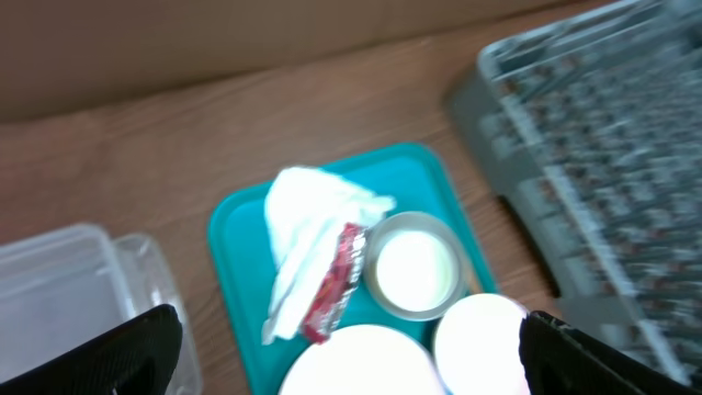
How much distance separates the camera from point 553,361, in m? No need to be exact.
0.08 m
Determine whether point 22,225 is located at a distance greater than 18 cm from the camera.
yes
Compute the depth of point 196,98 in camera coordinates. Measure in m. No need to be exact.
0.45 m
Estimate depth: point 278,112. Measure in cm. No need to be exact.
46 cm
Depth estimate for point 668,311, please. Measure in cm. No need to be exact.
48 cm
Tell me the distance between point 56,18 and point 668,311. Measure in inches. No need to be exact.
30 in
